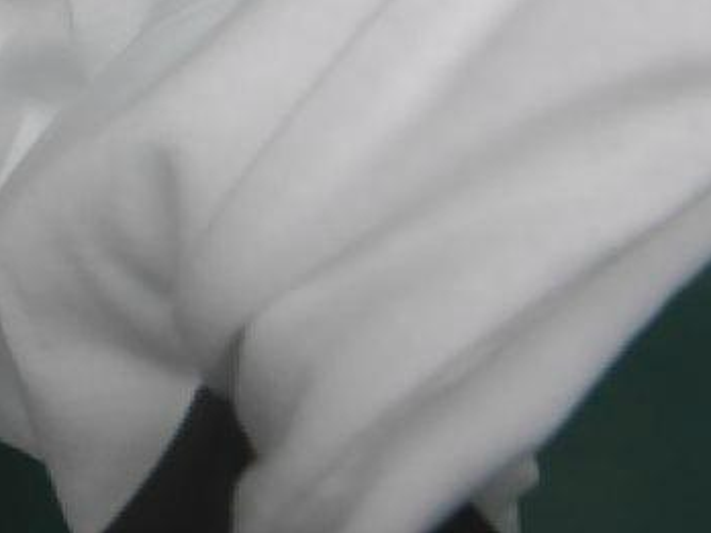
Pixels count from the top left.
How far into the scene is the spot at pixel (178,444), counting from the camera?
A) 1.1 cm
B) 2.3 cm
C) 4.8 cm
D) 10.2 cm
D)
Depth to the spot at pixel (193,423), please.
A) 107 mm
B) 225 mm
A)
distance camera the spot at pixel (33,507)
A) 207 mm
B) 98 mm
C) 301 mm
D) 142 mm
C)
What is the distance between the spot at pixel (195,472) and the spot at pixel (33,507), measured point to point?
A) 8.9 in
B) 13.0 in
A)
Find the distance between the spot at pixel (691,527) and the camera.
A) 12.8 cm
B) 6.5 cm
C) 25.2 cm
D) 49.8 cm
C)
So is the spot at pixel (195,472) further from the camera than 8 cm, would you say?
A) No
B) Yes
B)
